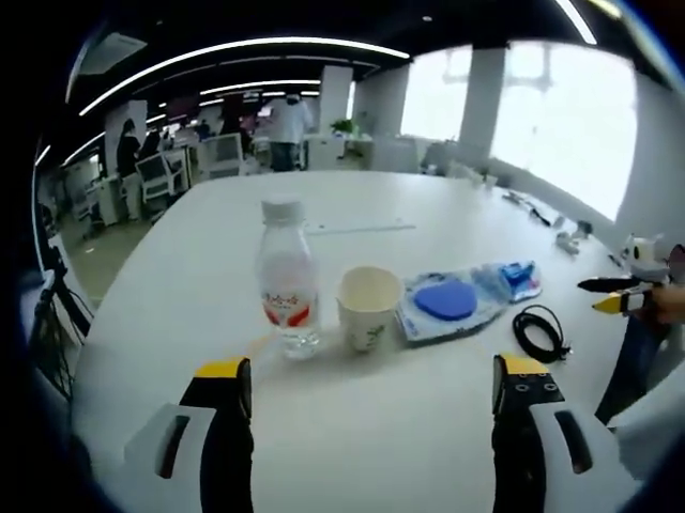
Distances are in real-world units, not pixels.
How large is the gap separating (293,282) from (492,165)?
291.4cm

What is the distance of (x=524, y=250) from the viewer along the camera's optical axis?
1.799 ft

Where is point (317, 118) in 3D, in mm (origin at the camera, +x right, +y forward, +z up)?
(-1104, 4494, 3438)

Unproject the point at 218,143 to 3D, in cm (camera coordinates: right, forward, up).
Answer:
(-155.0, 181.2, 128.2)

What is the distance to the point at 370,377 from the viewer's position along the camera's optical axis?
0.749 feet

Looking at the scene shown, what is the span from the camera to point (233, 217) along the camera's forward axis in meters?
0.51

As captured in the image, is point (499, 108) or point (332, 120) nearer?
point (499, 108)

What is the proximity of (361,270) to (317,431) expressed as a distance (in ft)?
0.57

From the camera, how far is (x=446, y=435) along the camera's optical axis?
172mm

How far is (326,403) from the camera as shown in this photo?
0.646 feet

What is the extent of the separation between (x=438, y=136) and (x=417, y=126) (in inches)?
23.69

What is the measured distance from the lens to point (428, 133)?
10.777 ft

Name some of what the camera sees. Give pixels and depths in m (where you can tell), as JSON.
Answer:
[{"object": "clear water bottle", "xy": [286, 291]}, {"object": "paper cup", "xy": [370, 309]}, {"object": "coiled black cable", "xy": [539, 335]}, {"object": "blue plastic bag", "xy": [515, 281], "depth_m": 0.379}, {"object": "long white strip", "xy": [359, 227], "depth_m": 0.523}]

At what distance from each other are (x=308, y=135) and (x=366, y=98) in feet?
10.72

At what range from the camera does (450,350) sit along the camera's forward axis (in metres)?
0.27

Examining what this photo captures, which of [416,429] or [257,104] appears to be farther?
[257,104]

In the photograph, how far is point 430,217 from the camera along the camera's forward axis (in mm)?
627

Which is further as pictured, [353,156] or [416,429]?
[353,156]
